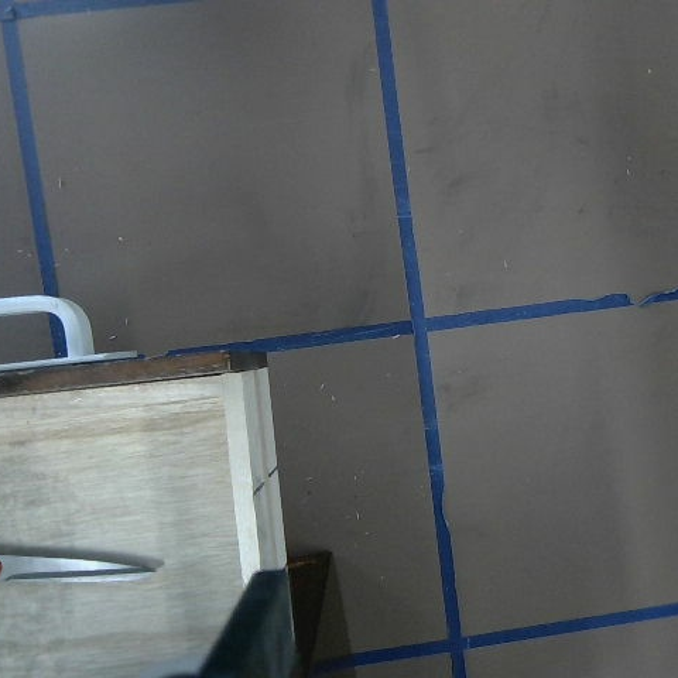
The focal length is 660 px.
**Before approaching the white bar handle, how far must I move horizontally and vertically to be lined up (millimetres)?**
Approximately 181 millimeters left and 48 millimeters up.

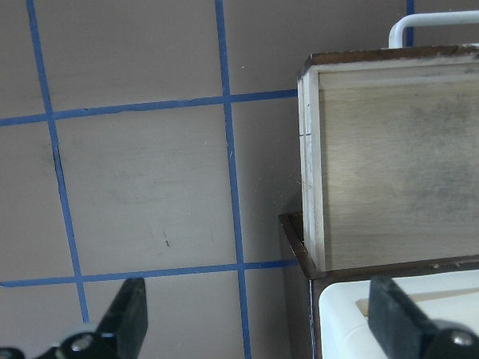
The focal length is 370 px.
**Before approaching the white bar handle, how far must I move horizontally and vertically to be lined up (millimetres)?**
Approximately 141 millimeters right and 150 millimeters up.

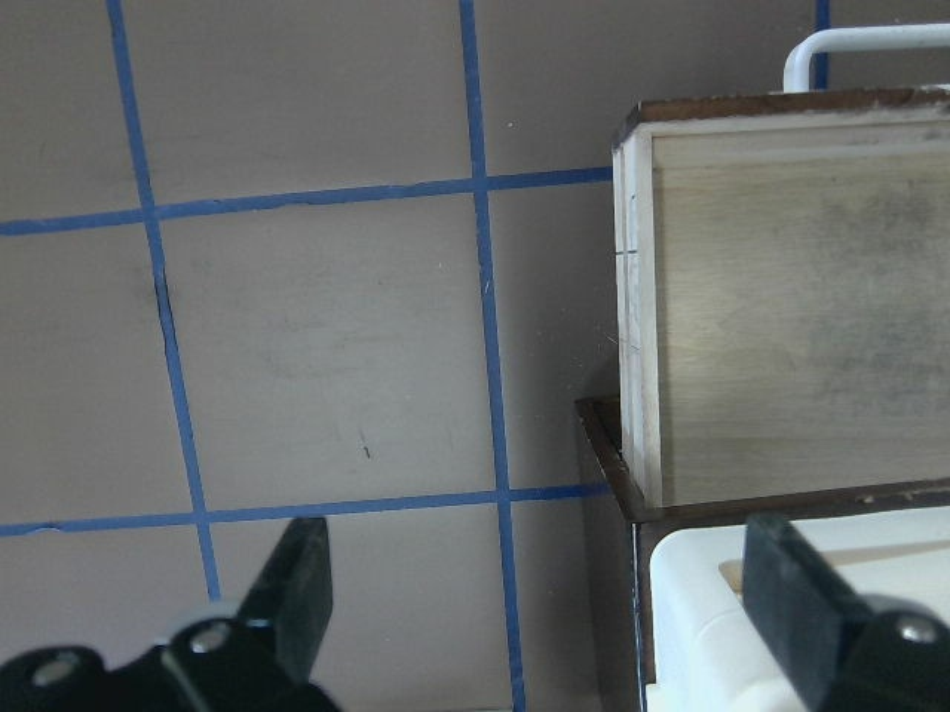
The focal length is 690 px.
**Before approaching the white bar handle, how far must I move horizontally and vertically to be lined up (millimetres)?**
Approximately 186 millimeters right and 154 millimeters up.

